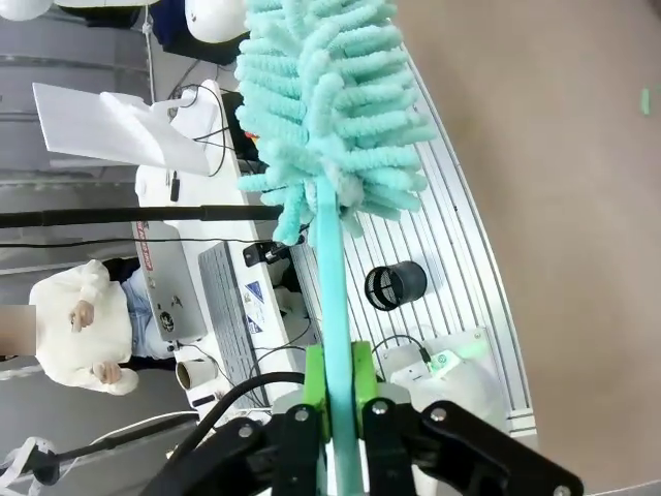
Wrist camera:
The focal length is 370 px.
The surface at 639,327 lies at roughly 34.9 centimetres from the camera.
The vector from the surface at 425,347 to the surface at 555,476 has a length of 64.9 centimetres.
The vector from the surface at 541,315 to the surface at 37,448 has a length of 116.5 centimetres.
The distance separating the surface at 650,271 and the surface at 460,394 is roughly 35.3 centimetres.
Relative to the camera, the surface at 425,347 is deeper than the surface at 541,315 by 25.1 centimetres.
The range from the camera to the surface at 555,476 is 6.6 centimetres.
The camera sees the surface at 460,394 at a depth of 55.8 centimetres.
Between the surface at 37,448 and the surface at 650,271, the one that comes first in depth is the surface at 650,271.
